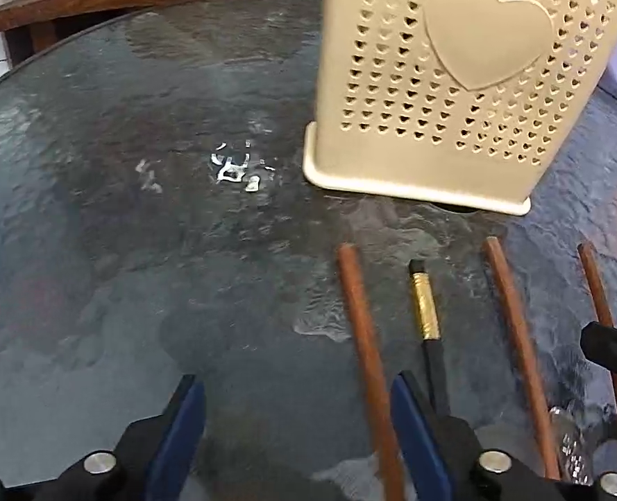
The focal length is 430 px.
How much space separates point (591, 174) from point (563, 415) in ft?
0.696

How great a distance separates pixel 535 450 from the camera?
0.449 ft

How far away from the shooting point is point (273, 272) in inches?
7.23

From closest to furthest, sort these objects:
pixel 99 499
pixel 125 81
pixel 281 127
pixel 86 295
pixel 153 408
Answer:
pixel 99 499 → pixel 153 408 → pixel 86 295 → pixel 281 127 → pixel 125 81

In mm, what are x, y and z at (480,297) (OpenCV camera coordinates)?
(80, 21, 185)

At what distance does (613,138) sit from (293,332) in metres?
0.376

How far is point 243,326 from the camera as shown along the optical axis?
16.5 cm

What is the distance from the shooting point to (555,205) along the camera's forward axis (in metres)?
0.240

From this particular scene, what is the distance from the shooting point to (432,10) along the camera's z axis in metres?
0.143

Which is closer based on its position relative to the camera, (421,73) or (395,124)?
(421,73)

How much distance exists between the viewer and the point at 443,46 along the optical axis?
6.11 inches

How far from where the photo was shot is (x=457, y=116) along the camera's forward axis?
0.182 metres

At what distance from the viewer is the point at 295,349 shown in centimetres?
16.0

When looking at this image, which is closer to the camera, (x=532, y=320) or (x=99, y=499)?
(x=99, y=499)

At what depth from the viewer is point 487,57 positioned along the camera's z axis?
156mm

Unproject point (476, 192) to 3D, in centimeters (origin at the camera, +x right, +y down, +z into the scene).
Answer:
(9.2, -3.2, 21.9)

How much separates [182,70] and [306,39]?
125 millimetres

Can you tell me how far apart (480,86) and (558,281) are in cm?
10.9

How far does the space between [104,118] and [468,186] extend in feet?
0.764

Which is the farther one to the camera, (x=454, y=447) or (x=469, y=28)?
(x=469, y=28)

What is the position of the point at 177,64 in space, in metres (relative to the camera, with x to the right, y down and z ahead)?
(-0.105, -0.152, 0.311)

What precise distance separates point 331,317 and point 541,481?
111 mm

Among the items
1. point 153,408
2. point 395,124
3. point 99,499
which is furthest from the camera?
point 395,124
